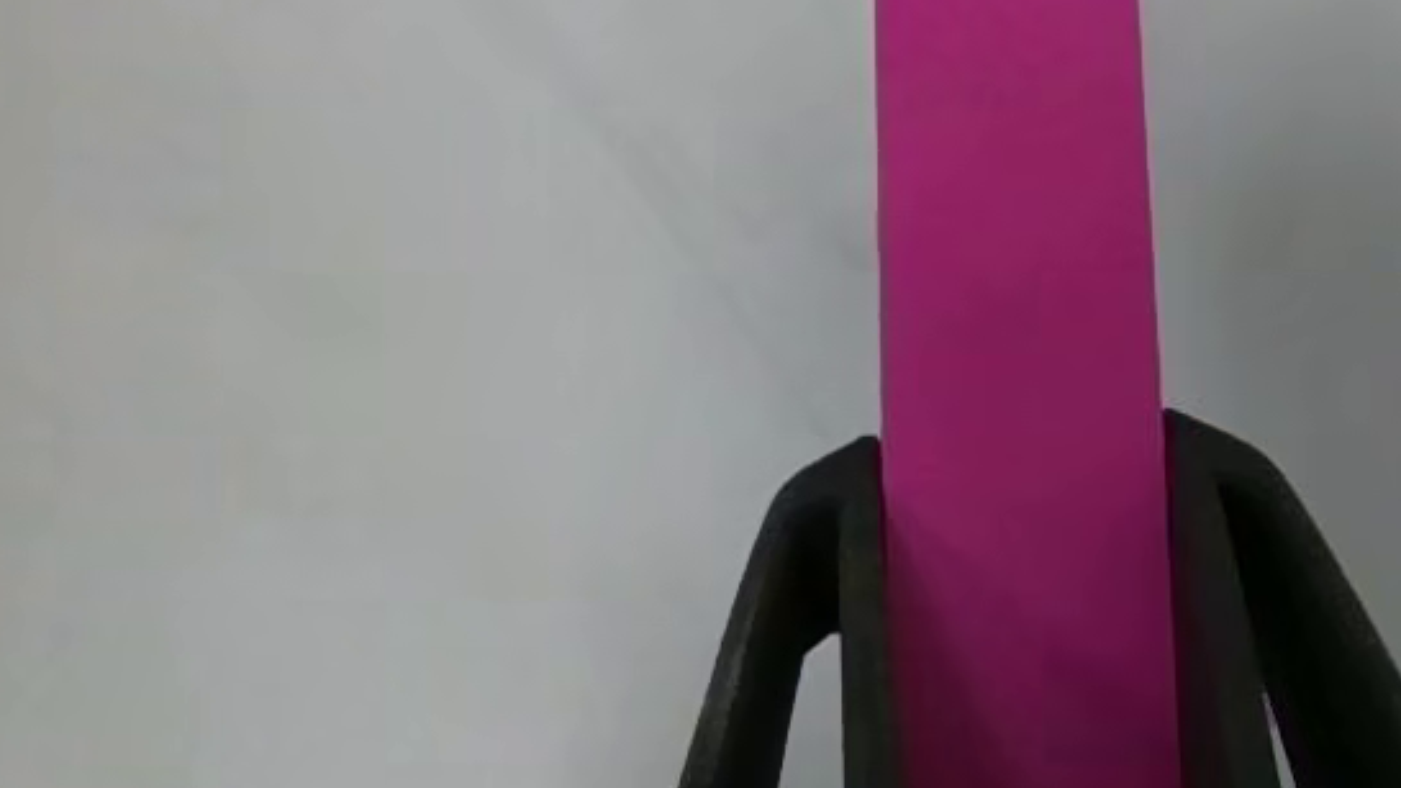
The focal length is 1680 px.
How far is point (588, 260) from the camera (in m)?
0.174
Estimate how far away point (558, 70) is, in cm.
17.9
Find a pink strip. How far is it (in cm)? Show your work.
Position in the image: (1019, 355)
Opposite edges: (883, 462), (1163, 447)
Size in the image = √((1163 - 883)² + (462 - 447)²) = 280 px
Real size ≈ 2.0 cm
Depth = focal length · real size / size in the image = 1680 · 2.0 / 280 = 12.0 cm
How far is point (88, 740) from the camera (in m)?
0.165
